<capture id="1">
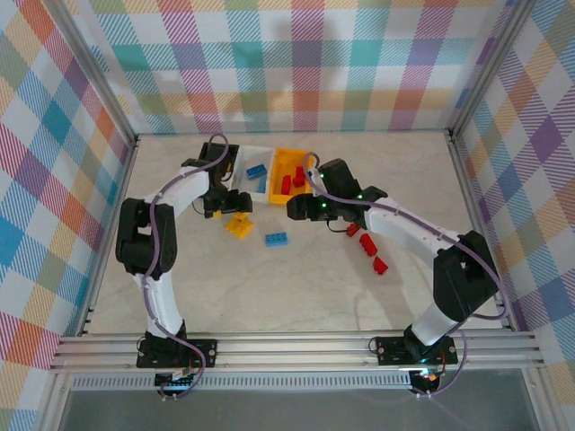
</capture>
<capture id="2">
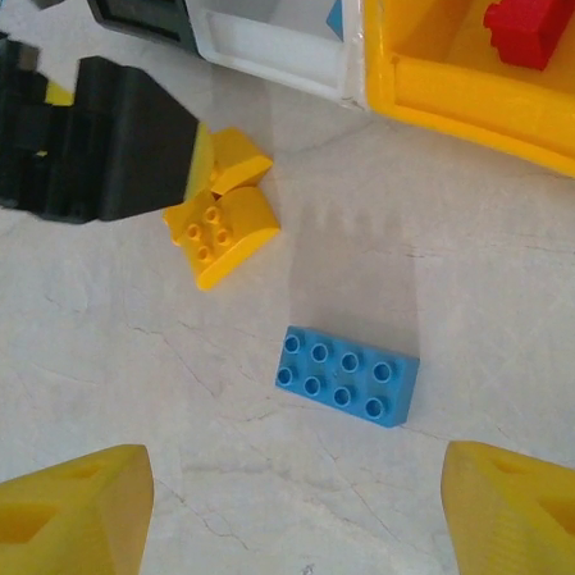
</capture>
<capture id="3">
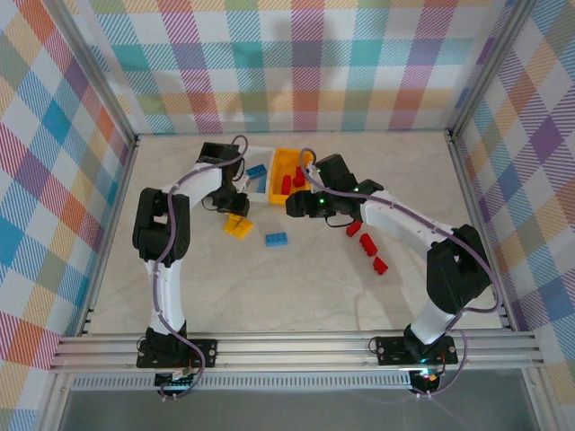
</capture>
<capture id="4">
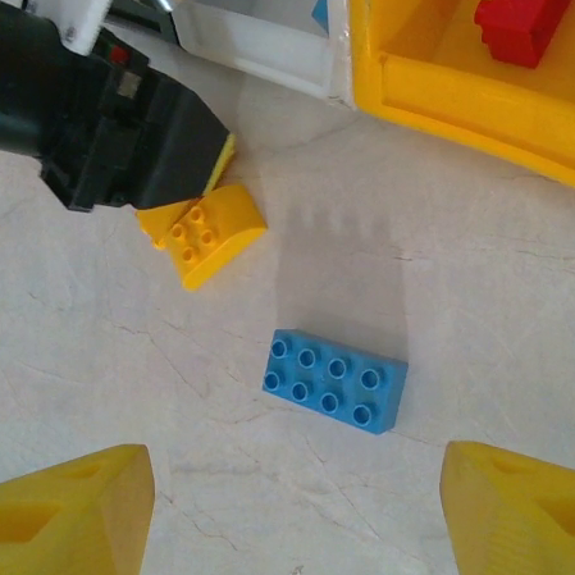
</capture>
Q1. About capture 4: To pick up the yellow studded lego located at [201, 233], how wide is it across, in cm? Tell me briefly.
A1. About 3.6 cm.

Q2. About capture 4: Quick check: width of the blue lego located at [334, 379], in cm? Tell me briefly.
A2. Close to 3.2 cm.

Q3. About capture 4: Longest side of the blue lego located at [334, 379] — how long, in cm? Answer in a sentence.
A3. My estimate is 6.5 cm.

